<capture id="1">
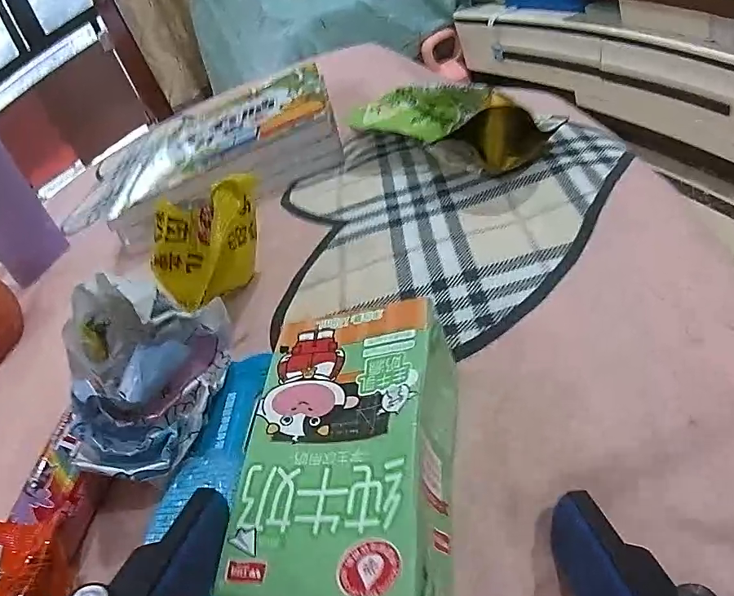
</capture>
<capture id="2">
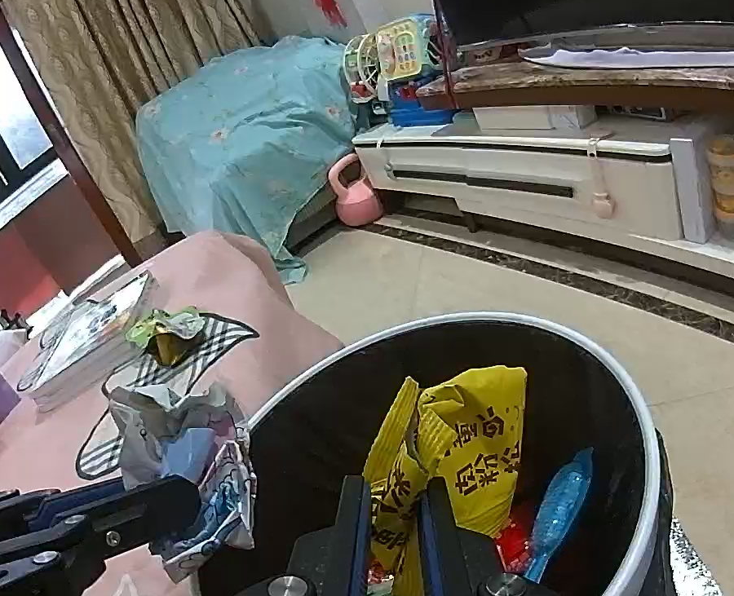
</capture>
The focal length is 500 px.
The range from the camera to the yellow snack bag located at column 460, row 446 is 0.12 meters.
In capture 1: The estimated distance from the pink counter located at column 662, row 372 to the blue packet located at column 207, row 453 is 0.14 meters.
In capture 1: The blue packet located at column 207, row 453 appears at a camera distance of 0.15 meters.
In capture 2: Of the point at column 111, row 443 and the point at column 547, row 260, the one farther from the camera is the point at column 547, row 260.
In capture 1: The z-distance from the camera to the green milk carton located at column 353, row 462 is 0.11 meters.
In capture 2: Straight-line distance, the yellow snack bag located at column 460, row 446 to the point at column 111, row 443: 0.35 meters.
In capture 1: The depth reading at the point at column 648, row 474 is 0.11 meters.
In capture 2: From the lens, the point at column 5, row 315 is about 3.21 meters away.
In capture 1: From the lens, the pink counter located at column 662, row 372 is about 0.13 meters away.
